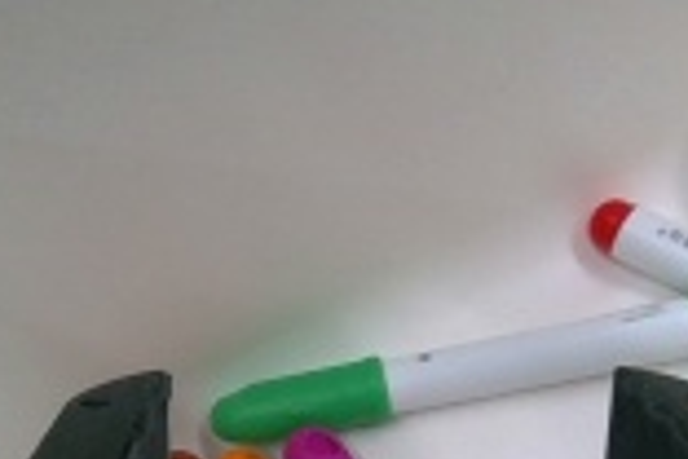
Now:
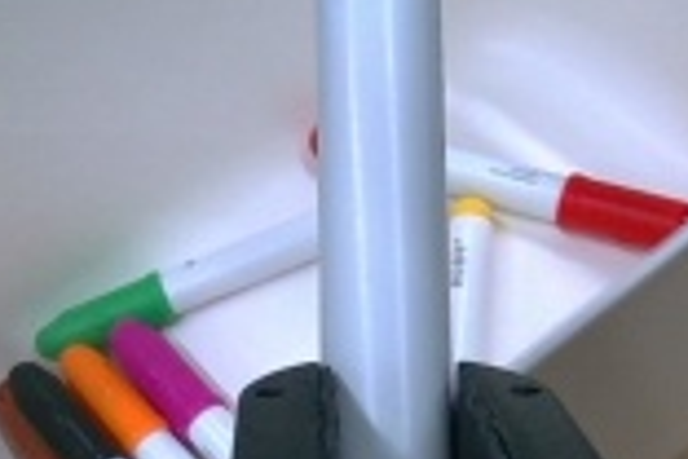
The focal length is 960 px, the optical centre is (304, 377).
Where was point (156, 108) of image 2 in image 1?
[430, 160]
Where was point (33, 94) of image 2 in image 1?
[295, 128]
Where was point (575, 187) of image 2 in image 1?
out of view
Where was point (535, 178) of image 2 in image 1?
out of view
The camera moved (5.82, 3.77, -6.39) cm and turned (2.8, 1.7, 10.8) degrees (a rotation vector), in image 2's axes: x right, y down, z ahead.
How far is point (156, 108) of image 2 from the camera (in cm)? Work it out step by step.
Same point in image 1: (430, 160)
Lens distortion: small
Without the rotation = (430, 160) rotated by (-2.8, -1.7, -10.8) degrees = (362, 192)
Shift in x = 362 - 156 = 206 px
Pixels from centre = 362 - 304 = 58 px
Depth = (focal length * move right - pixels from centre * move ahead) / shift = (960 * 5.82 - 58 * (-6.39)) / 206 = (5587.2 - (-370.62)) / 206 = 5957.82 / 206 = 28.9 cm
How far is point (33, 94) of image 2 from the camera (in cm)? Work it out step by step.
Same point in image 1: (295, 128)
Lens distortion: small
Without the rotation = (295, 128) rotated by (-2.8, -1.7, -10.8) degrees = (225, 186)
Shift in x = 225 - 33 = 192 px
Pixels from centre = 225 - 304 = -79 px
Depth = (focal length * move right - pixels from centre * move ahead) / shift = (960 * 5.82 - (-79) * (-6.39)) / 192 = (5587.2 - 504.81) / 192 = 5082.39 / 192 = 26.5 cm
